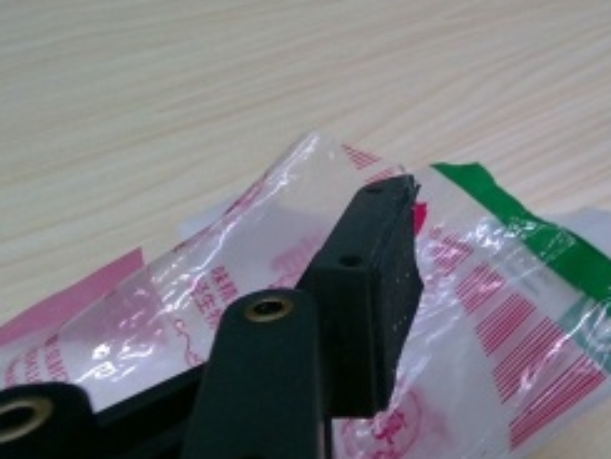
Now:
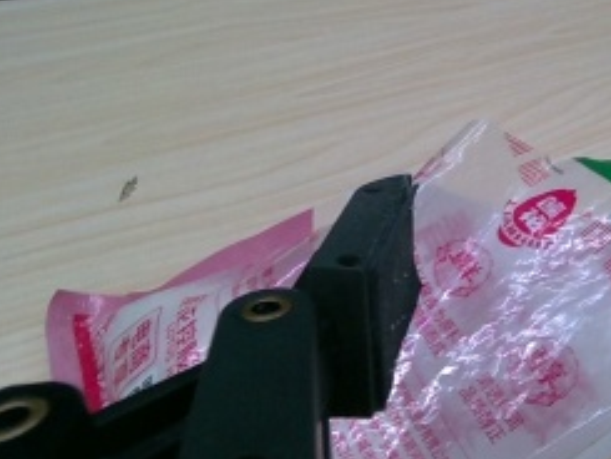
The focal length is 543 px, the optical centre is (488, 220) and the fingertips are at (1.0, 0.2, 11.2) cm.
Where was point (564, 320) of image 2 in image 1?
[410, 360]
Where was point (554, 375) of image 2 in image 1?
[394, 428]
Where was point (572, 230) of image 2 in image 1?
[425, 250]
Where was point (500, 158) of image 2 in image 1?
[340, 173]
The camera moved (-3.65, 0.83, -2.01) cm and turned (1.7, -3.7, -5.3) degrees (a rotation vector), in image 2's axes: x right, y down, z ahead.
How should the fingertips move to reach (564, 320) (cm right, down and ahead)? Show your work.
Same point in image 1: (410, 360)
Lens distortion: small
Corrected for the turn = (410, 360) rotated by (-1.7, 3.7, 5.3) degrees = (432, 370)
Disparity in x = 432 - 564 = -132 px
Pixels from centre = 432 - 488 = -56 px
Depth = (focal length * move right - pixels from centre * move ahead) / disparity = (543 * (-3.65) - (-56) * (-2.01)) / (-132) = (-1981.95 - 112.56) / (-132) = -2094.51 / (-132) = 15.9 cm
Right of the camera = (x - centre x) * depth / focal length = (564 - 488) * 15.9 / 543 = 2.2 cm
Down from the camera = (y - centre y) * depth / focal length = (320 - 220) * 15.9 / 543 = 2.9 cm
From the fingertips = (right, down, depth) - fingertips = (2.2, 2.9, 15.9) - (1.0, 0.2, 11.2) = (1.2, 2.7, 4.7) cm
Would closing now pinch that exact spot? no
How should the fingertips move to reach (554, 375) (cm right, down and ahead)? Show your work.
Same point in image 1: (394, 428)
Lens distortion: small
Corrected for the turn = (394, 428) rotated by (-1.7, 3.7, 5.3) degrees = (409, 436)
Disparity in x = 409 - 554 = -145 px
Pixels from centre = 409 - 488 = -79 px
Depth = (focal length * move right - pixels from centre * move ahead) / disparity = (543 * (-3.65) - (-79) * (-2.01)) / (-145) = (-1981.95 - 158.79) / (-145) = -2140.74 / (-145) = 14.8 cm
Right of the camera = (x - centre x) * depth / focal length = (554 - 488) * 14.8 / 543 = 1.8 cm
Down from the camera = (y - centre y) * depth / focal length = (375 - 220) * 14.8 / 543 = 4.2 cm
From the fingertips = (right, down, depth) - fingertips = (1.8, 4.2, 14.8) - (1.0, 0.2, 11.2) = (0.8, 4.0, 3.6) cm
Would closing now pinch that exact spot? no
